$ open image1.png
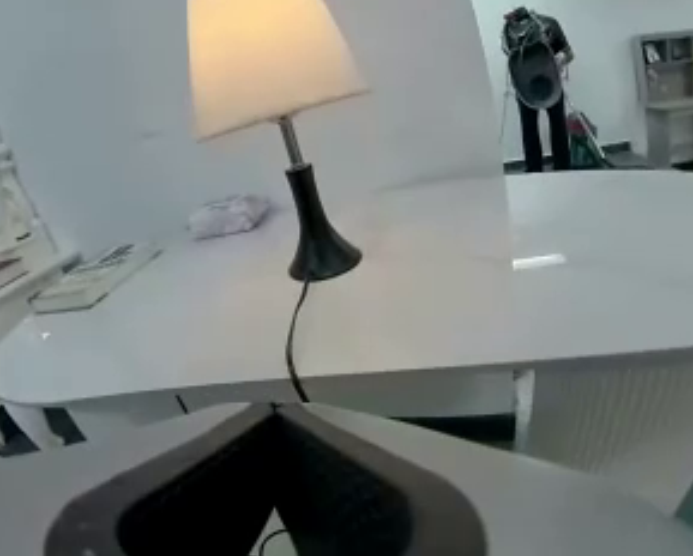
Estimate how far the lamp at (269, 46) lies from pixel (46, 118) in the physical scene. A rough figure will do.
968 millimeters
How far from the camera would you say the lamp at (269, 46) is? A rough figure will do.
288 millimeters
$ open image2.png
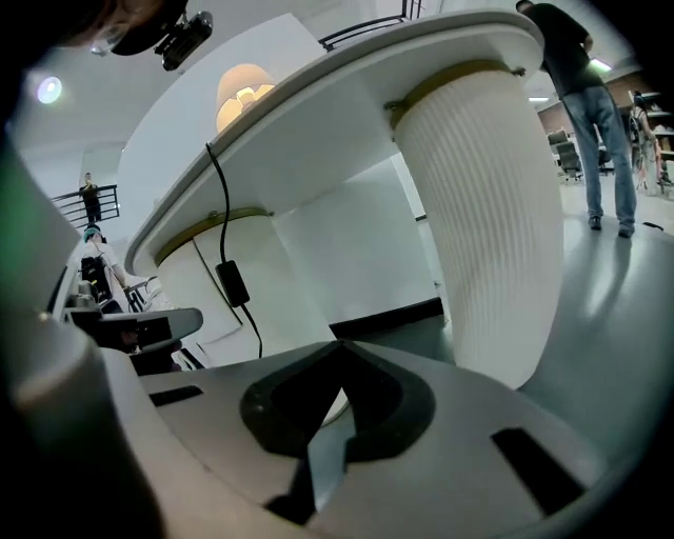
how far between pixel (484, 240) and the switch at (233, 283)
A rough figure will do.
358 millimeters
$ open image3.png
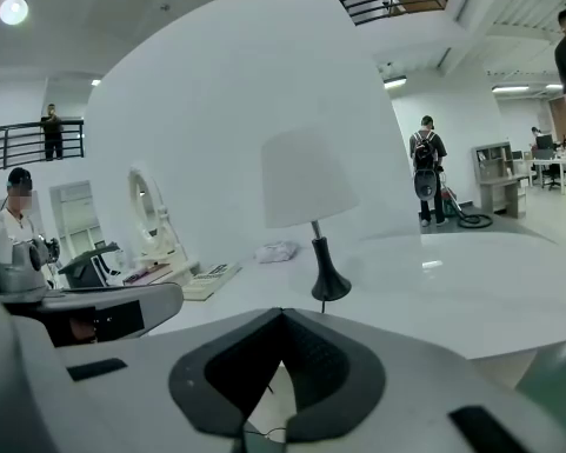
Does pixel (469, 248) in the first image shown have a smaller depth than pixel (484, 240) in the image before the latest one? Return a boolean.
false
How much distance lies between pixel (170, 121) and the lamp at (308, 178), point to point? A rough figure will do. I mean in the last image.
1113 millimeters
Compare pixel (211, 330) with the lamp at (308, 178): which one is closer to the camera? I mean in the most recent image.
pixel (211, 330)
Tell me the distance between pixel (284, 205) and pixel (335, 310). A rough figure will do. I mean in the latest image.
232 millimeters
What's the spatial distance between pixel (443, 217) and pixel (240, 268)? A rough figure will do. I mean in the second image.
420 millimeters
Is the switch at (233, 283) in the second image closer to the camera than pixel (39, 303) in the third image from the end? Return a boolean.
true
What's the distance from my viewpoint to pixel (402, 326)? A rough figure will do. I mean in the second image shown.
711 millimeters
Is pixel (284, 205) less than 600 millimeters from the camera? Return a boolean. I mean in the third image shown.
true
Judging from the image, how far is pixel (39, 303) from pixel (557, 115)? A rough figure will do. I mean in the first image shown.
3184 millimeters
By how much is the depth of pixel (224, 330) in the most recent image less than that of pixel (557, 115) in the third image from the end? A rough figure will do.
2397 millimeters
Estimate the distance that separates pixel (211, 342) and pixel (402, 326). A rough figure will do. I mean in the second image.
741 millimeters
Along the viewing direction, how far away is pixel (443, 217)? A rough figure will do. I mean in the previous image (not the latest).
235 millimeters
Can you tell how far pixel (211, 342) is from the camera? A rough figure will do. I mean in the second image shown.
295 millimeters
